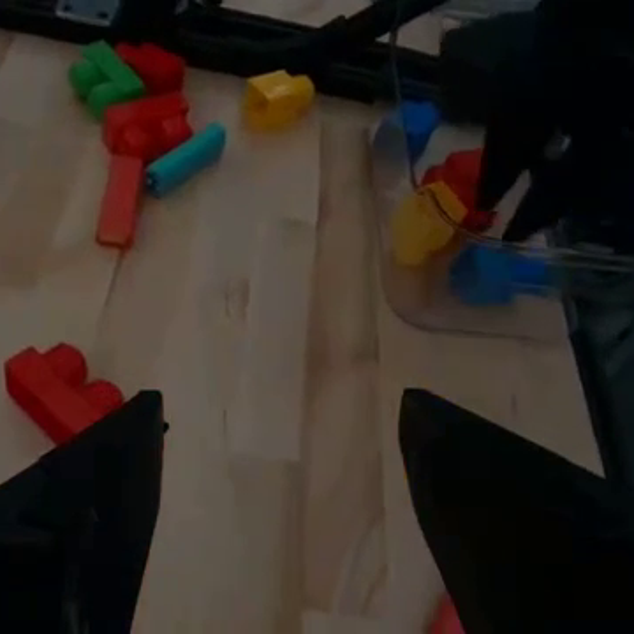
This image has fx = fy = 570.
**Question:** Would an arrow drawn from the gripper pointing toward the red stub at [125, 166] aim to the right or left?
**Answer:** Left

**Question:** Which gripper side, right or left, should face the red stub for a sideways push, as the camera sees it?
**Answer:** Left

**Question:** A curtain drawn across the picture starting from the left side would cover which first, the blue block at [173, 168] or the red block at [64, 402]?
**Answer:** The red block

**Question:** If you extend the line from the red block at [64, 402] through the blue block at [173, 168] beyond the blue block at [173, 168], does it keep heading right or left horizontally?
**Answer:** Right

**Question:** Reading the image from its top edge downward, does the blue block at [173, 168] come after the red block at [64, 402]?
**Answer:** No

